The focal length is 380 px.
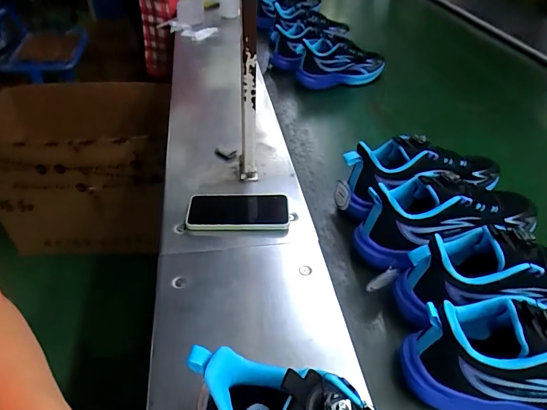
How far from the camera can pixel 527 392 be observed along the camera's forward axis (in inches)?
15.27

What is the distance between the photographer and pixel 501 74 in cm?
130.2

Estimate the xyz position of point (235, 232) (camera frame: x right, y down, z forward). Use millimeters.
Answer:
(-60, 44, 596)

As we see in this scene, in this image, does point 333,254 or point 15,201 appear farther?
point 15,201

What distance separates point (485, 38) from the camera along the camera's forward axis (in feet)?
4.003

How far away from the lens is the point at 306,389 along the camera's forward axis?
0.287 m

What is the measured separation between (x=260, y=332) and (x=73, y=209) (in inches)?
43.36

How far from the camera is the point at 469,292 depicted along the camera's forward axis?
456 millimetres

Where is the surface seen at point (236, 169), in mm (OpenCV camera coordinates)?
(-70, -64, 704)

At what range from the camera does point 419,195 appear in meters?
0.570

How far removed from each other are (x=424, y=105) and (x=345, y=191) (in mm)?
723

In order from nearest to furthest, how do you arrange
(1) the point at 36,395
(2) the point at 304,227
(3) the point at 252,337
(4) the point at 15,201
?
(1) the point at 36,395 < (3) the point at 252,337 < (2) the point at 304,227 < (4) the point at 15,201

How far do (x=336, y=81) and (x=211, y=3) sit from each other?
2.670 ft

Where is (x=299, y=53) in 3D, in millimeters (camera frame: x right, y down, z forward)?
(64, -391, 1013)

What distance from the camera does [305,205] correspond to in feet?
2.149

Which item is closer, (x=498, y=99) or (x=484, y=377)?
(x=484, y=377)

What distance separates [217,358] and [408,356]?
235mm

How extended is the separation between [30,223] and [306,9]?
1.279 m

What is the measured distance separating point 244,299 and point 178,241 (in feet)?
0.491

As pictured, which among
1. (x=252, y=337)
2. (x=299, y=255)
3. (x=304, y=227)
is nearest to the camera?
(x=252, y=337)

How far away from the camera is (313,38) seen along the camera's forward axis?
1.009 metres

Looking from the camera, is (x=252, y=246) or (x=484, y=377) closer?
(x=484, y=377)

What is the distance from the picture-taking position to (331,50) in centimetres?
93.4
